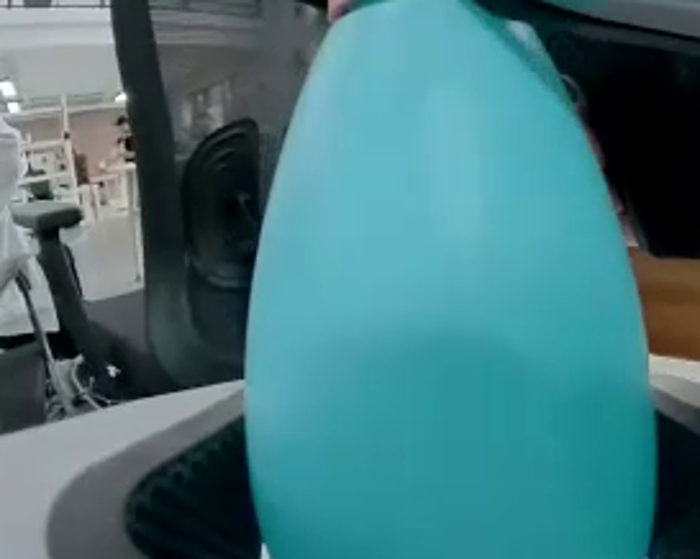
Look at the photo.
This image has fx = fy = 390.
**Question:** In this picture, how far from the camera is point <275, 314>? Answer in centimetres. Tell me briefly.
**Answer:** Its depth is about 8.1 cm.

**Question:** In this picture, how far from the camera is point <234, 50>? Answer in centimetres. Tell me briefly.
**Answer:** Its depth is about 47.2 cm.

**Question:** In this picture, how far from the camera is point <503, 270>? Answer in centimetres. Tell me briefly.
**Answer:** Its depth is about 6.2 cm.

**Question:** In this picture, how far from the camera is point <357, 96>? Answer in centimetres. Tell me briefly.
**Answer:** Its depth is about 7.1 cm.

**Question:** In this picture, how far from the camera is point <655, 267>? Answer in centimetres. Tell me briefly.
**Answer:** Its depth is about 82.9 cm.

